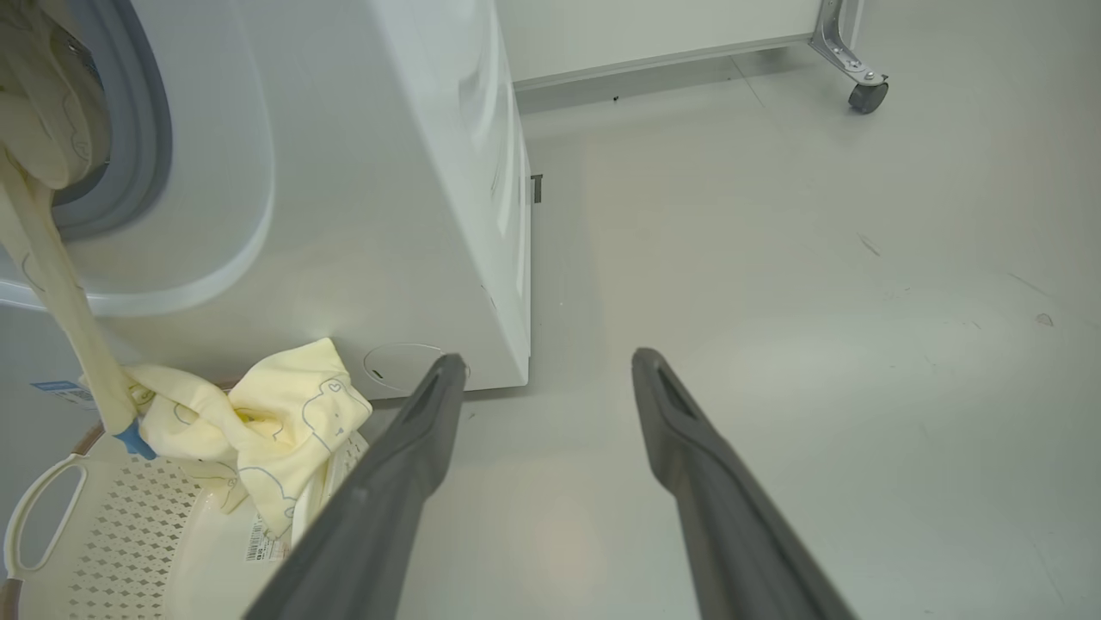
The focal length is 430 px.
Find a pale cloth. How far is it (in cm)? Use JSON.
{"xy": [254, 436], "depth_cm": 31.8}
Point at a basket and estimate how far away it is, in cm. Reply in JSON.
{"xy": [150, 558], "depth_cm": 43.5}
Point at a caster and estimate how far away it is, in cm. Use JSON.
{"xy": [865, 97], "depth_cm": 72.9}
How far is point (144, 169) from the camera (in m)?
0.27
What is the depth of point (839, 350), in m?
0.48
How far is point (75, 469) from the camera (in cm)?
39.0
